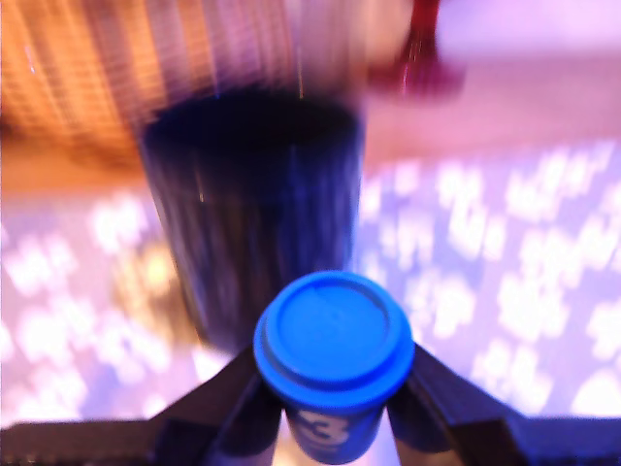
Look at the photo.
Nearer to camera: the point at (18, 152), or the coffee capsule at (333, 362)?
the coffee capsule at (333, 362)
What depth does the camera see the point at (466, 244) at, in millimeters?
247 millimeters
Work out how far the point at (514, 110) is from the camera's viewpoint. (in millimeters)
378 millimeters
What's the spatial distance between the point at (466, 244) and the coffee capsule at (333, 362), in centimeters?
18 centimeters
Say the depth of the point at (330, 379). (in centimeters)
8 centimeters
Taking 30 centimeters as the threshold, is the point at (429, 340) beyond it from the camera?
no
